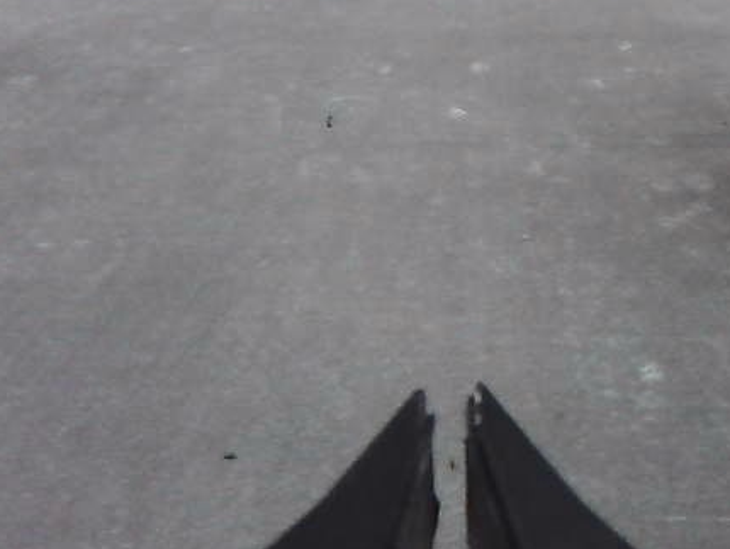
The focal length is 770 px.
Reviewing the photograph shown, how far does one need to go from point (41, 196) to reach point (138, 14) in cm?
28.5

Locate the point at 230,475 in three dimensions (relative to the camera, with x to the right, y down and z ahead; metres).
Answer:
(-0.043, 0.064, 0.259)

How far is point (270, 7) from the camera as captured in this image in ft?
2.11

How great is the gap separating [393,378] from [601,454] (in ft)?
0.26

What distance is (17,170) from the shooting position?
1.415ft

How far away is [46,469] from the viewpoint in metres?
0.27

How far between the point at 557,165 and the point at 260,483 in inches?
9.41

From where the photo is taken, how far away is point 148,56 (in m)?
0.56

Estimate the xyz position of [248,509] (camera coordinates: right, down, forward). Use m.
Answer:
(-0.035, 0.072, 0.247)

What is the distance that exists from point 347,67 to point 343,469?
1.130 feet

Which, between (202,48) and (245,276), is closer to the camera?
(245,276)

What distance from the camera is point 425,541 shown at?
103mm

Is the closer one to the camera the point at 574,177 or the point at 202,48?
the point at 574,177

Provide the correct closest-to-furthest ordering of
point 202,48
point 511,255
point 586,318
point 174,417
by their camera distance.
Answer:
1. point 174,417
2. point 586,318
3. point 511,255
4. point 202,48

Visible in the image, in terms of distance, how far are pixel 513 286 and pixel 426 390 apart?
7.1 cm

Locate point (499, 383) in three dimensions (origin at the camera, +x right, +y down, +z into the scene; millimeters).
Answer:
(49, 40, 281)

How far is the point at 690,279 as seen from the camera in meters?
0.32

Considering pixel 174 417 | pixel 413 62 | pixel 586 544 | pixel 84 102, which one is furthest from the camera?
pixel 413 62

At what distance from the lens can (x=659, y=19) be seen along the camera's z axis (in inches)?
22.94

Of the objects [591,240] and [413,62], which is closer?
[591,240]

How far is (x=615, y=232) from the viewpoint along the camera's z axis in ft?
1.16

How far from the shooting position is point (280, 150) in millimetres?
436
